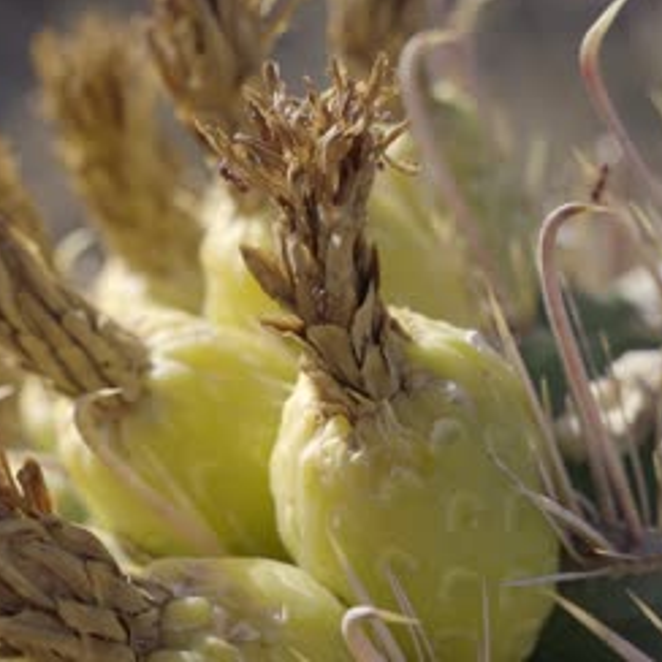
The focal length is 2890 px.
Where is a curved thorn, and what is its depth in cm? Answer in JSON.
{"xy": [579, 375], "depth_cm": 31.7}
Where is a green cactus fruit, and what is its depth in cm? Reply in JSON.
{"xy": [386, 226], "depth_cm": 35.6}
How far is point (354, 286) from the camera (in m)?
0.30
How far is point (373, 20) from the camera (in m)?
0.40
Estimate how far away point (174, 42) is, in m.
0.37
